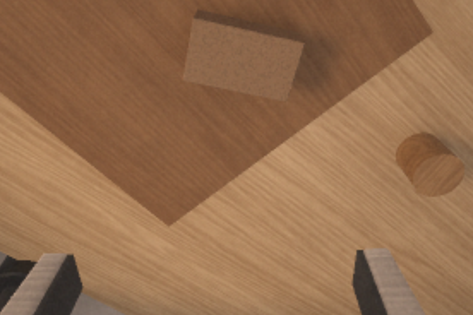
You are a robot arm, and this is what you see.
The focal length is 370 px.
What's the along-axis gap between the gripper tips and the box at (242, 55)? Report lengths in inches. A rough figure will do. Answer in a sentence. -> It's 9 inches.
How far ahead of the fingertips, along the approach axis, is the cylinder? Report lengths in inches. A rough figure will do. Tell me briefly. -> Around 9 inches forward.
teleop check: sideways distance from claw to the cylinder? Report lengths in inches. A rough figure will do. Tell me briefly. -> Close to 7 inches to the right.
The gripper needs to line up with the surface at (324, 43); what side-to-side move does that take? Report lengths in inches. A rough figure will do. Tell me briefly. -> Just about 3 inches to the right.
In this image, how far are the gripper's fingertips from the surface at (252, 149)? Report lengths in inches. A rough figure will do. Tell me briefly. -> Something like 12 inches.
